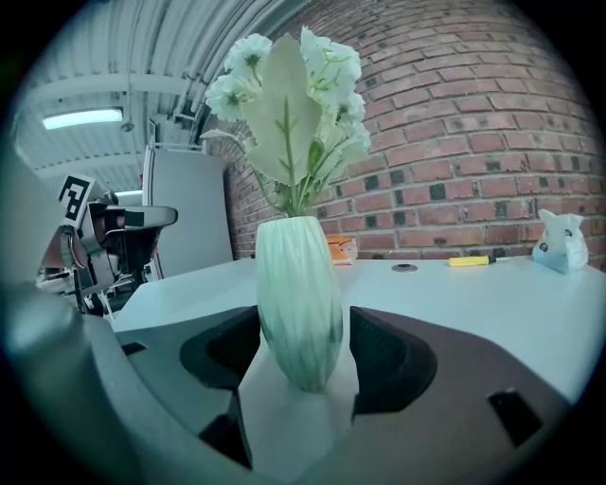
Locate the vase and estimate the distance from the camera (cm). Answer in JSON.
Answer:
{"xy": [298, 303], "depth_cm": 6.8}

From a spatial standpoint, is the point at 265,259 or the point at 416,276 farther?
the point at 416,276

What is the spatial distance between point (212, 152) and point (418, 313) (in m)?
1.874

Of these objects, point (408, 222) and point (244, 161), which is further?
point (244, 161)

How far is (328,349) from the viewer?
2.79 inches

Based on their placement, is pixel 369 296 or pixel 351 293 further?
pixel 351 293

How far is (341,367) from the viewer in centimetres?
9.8

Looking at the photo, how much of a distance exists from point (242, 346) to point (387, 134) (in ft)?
1.727

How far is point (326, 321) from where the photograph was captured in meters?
0.070

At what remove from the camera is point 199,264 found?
80.0 cm

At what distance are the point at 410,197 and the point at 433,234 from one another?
115mm

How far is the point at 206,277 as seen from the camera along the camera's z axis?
1.475 feet

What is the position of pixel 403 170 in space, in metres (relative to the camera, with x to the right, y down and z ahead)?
(0.274, -0.190, 0.322)

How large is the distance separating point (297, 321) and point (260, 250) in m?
0.042

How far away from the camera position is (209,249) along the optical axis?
0.858m

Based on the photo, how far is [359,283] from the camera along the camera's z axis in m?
0.262

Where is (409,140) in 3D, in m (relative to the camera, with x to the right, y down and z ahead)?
(0.289, -0.273, 0.290)

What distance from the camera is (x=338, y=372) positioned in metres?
0.093

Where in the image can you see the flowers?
(289, 85)
